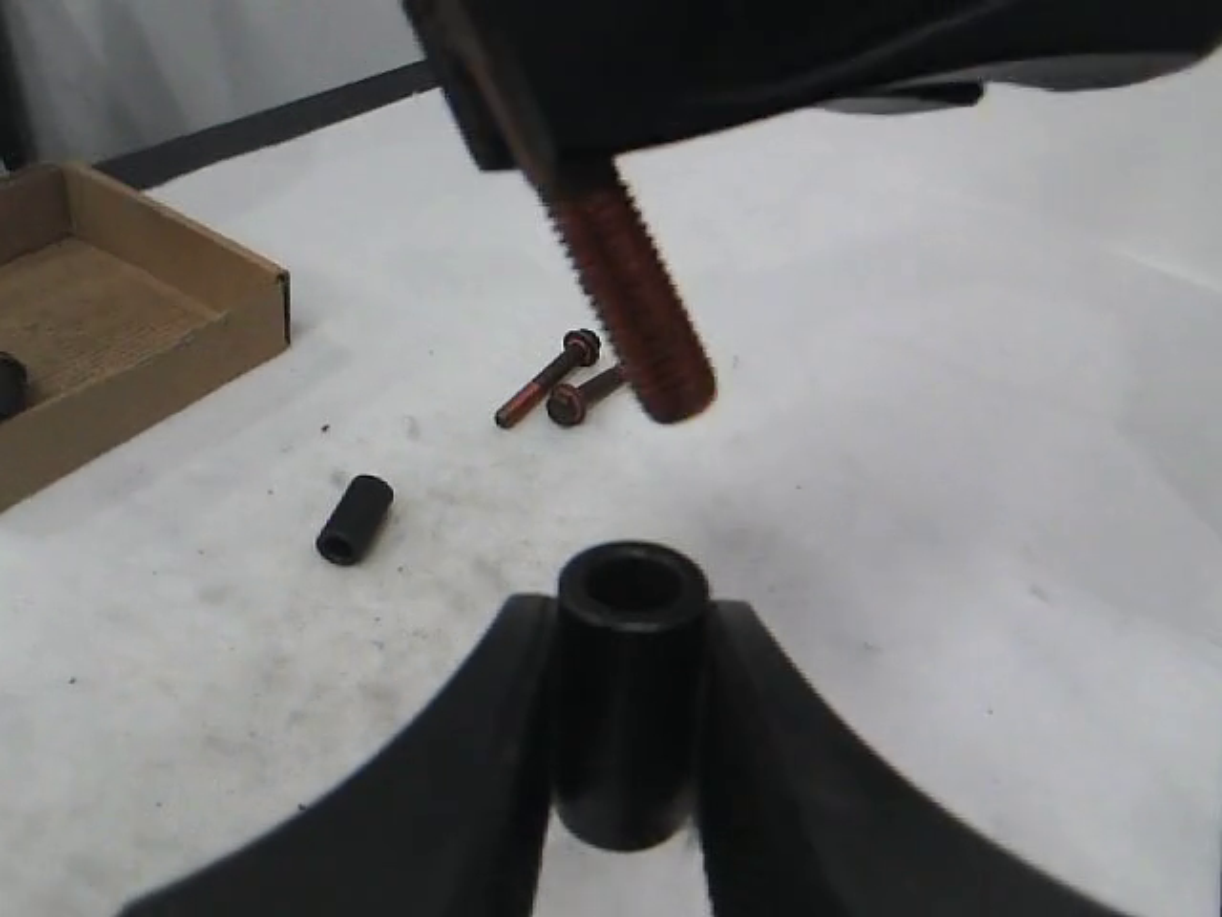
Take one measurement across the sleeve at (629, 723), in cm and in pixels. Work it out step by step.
Physical size ≈ 3.6 cm
Opposite edges: (625, 851), (636, 542)
Size in the image = √((636 - 625)² + (851 - 542)²) = 309 px
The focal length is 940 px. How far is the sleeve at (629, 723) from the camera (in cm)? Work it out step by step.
Depth = focal length · physical size / size in the image = 940 · 3.6 / 309 = 11.0 cm
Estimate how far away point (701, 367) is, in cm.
9.8
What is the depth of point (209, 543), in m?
0.35
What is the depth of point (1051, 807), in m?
0.31
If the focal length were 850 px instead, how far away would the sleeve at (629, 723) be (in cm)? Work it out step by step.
Depth = focal length · physical size / size in the image = 850 · 3.6 / 309 = 9.9 cm
